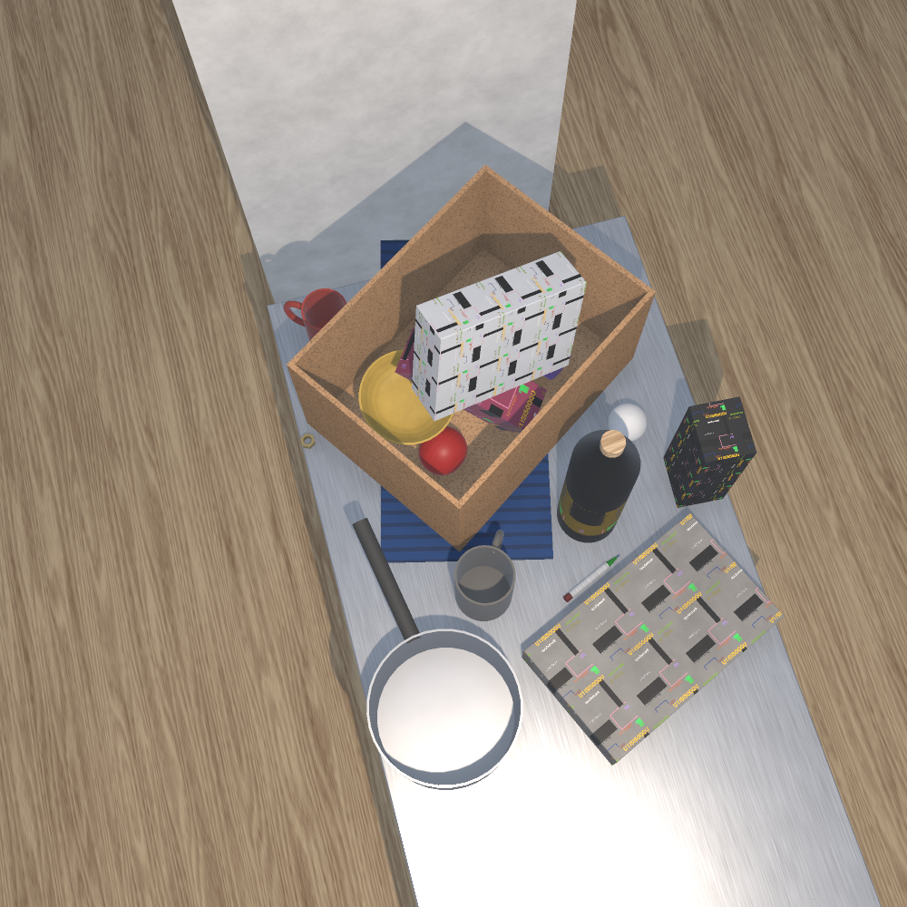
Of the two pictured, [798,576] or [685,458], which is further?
[798,576]

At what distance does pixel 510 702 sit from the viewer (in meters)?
1.602

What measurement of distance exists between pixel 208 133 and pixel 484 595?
1484 millimetres

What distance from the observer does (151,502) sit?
236.3cm

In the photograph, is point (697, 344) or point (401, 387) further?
point (697, 344)

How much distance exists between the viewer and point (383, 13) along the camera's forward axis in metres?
1.747

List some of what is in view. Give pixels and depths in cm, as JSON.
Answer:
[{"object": "mug", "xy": [484, 580], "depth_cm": 165.7}, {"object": "ball", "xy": [628, 420], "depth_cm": 167.9}]

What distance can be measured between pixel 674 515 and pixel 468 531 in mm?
307

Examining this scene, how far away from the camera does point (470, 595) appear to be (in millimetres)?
1650

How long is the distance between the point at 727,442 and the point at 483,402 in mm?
331

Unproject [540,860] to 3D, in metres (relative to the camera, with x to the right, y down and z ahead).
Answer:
(0.114, 0.536, 1.539)

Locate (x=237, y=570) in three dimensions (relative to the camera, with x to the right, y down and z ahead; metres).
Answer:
(-0.429, 0.233, 2.316)

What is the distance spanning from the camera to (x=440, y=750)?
1582 millimetres

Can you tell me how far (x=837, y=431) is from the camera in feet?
7.883

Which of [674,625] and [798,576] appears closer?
[674,625]

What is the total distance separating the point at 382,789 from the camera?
2179 mm

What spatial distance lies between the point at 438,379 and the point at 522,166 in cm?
93.4

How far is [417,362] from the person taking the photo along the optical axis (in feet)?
4.908
